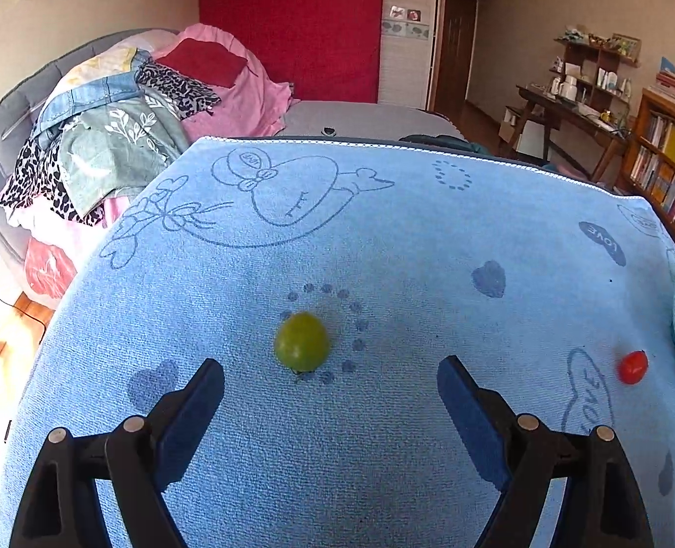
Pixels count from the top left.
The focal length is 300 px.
Pick the farther one: pixel (271, 327) or pixel (284, 364).
Answer: pixel (271, 327)
Pick the farther one: pixel (437, 48) or pixel (353, 157).
Answer: pixel (437, 48)
Pick the farther one: pixel (144, 75) or pixel (479, 337).
Answer: pixel (144, 75)
Please estimate how far pixel (437, 48) lies from pixel (144, 75). A rough figure will do.
Answer: 2894mm
How much distance lies between pixel (479, 337) and pixel (284, 364), point to point? A rough figure will do.
Answer: 120mm
